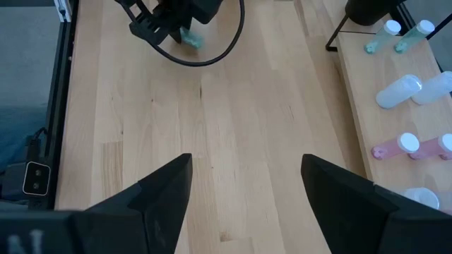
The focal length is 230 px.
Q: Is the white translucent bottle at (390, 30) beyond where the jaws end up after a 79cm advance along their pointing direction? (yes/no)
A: no
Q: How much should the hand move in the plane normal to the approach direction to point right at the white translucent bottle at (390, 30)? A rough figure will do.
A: 0.27m to the right / 0.07m up
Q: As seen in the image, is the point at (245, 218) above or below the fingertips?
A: below
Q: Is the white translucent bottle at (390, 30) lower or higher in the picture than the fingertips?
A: higher
